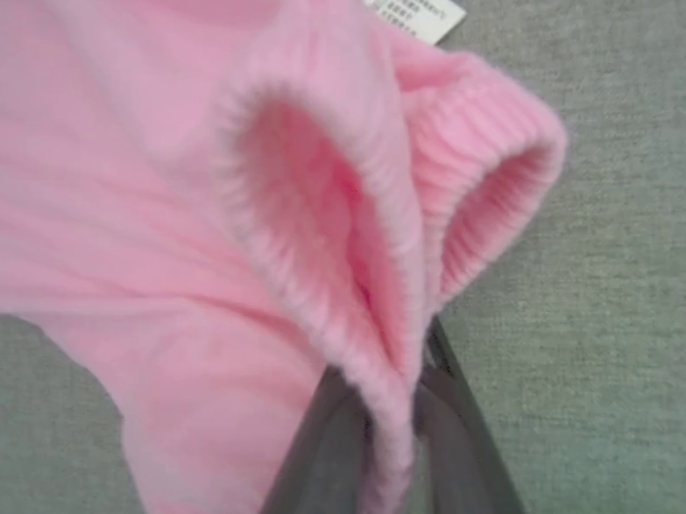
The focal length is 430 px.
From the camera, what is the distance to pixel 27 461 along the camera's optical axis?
15.9 centimetres

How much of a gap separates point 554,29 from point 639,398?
3.47 inches

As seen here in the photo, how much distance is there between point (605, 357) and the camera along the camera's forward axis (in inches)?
3.59

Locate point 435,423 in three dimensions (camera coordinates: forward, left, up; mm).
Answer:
(70, -15, -27)

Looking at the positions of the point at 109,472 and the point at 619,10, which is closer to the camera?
the point at 619,10

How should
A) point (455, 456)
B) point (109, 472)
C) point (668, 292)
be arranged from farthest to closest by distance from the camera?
1. point (109, 472)
2. point (668, 292)
3. point (455, 456)

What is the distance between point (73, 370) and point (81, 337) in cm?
1.8

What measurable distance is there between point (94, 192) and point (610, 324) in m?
0.148

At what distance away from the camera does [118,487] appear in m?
0.142

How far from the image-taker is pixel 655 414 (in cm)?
8.7

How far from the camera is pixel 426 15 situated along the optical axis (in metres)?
0.114

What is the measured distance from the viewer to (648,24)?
0.094m

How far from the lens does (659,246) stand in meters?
0.089

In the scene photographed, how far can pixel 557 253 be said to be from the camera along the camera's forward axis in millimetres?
97

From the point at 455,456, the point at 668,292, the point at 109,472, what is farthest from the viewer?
the point at 109,472

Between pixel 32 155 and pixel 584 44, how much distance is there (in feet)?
0.555

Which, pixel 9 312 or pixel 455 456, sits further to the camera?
pixel 9 312

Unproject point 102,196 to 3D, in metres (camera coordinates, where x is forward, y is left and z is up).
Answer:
(0.138, 0.073, 0.018)

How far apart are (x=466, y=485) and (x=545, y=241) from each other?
0.061 meters

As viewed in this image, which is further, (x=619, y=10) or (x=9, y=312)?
(x=9, y=312)

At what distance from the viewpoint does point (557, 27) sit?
10.1 centimetres

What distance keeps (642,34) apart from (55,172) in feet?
0.563

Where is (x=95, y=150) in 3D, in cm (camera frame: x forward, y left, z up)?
(14.1, 7.7, 3.3)
